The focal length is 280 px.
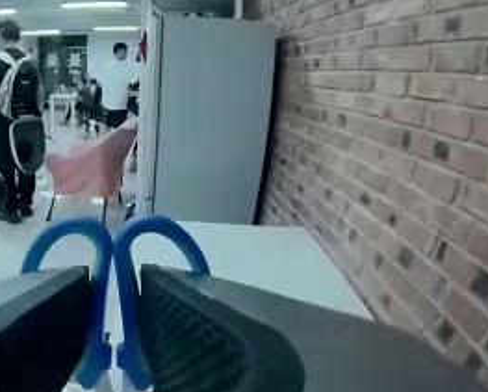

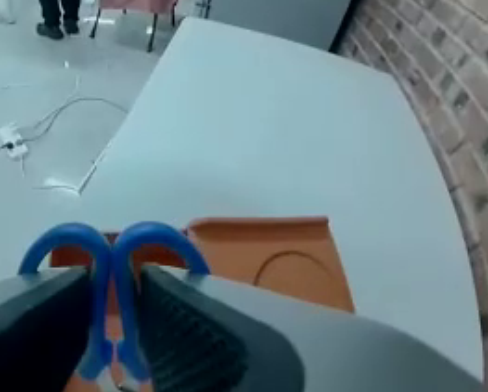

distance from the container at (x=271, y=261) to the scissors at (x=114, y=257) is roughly 0.2 m
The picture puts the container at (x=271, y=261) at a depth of 0.3 m.
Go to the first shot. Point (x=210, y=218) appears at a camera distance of 1.4 m.
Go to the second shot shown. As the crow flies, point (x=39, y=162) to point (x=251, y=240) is 1.2 m.
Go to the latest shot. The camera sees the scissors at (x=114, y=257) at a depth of 0.1 m.
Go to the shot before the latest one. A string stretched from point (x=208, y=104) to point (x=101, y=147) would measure 1.1 m.
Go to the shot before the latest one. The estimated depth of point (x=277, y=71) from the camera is 1.3 m.
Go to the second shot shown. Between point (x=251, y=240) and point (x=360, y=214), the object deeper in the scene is point (x=360, y=214).
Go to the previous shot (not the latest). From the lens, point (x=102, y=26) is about 3.2 m away.
